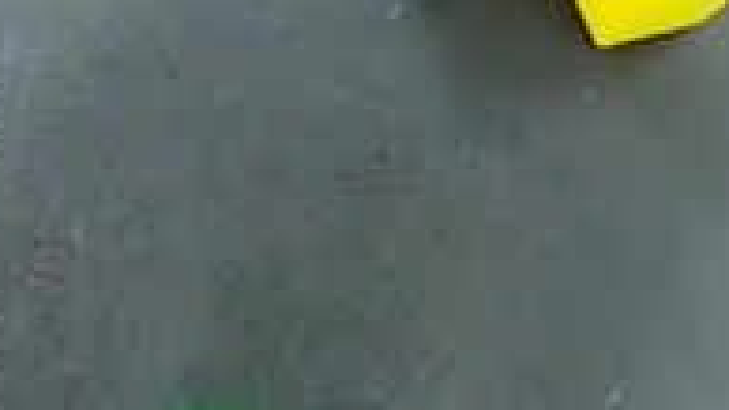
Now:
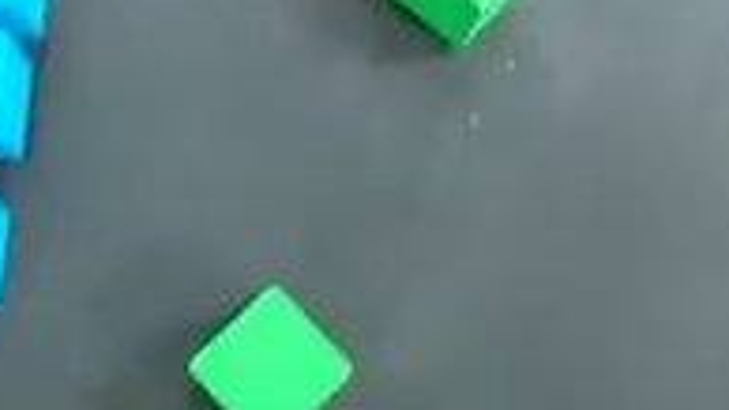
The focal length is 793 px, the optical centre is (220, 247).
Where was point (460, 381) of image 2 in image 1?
out of view
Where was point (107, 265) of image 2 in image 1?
out of view
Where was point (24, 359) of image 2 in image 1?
out of view
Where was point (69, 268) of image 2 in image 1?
out of view
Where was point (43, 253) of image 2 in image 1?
out of view
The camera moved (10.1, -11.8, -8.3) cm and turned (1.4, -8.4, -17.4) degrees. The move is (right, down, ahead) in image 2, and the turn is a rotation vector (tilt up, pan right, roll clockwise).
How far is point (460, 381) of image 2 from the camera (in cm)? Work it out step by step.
Same point in image 1: out of view, so can't triangulate
Estimated depth ≈ 21.9 cm
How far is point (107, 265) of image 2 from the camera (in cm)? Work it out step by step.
Same point in image 1: out of view, so can't triangulate
Estimated depth ≈ 23.0 cm
